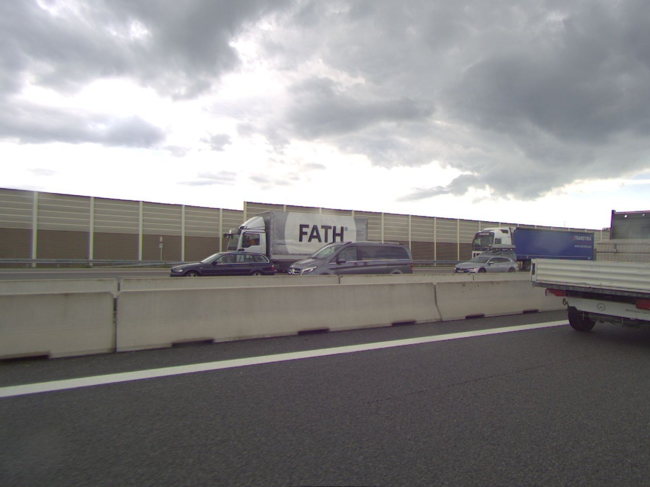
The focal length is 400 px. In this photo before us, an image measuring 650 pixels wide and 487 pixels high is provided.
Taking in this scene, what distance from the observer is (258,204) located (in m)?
38.6

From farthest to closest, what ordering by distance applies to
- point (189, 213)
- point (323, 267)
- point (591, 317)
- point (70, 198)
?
point (189, 213) → point (70, 198) → point (323, 267) → point (591, 317)

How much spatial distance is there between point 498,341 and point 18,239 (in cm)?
3816

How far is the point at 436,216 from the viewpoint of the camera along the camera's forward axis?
49753 millimetres

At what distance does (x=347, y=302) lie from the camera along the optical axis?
748 centimetres

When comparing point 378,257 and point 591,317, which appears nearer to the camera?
point 591,317

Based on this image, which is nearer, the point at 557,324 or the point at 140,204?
the point at 557,324

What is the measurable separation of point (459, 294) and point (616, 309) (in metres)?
3.88

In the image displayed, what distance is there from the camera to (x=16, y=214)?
108ft

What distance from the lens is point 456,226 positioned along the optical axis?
51138 millimetres

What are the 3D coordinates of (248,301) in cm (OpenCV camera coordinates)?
(-125, 91, 656)

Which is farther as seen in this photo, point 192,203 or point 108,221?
point 192,203

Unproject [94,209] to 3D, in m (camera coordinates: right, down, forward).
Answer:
(-20.49, -2.95, 36.32)

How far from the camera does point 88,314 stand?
5.48 m

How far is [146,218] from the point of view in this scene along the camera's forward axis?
3902 centimetres

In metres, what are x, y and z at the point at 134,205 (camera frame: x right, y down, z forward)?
(-17.92, -3.42, 38.33)

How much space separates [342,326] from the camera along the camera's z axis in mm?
7222

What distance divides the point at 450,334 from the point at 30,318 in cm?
621

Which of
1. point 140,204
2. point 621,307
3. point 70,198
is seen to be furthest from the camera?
point 140,204

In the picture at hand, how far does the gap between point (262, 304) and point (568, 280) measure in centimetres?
448

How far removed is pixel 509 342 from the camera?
20.4 ft

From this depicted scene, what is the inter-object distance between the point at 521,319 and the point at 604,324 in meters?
1.13

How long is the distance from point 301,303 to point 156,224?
3637 centimetres
